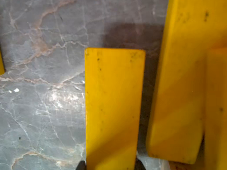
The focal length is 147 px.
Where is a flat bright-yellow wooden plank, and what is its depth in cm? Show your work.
Location: (111, 117)
Edge pixels: (85, 124), (138, 126)
Apparent size = sqrt((138 - 85)^2 + (126 - 124)^2) = 53 px
Real size: about 2.9 cm
Depth = focal length * real size / apparent size = 147 * 2.9 / 53 = 8.0 cm
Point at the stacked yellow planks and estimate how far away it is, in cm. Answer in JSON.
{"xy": [189, 77], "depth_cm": 7.5}
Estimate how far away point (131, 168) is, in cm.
8.7
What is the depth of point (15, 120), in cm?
12.1
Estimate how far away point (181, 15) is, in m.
0.068
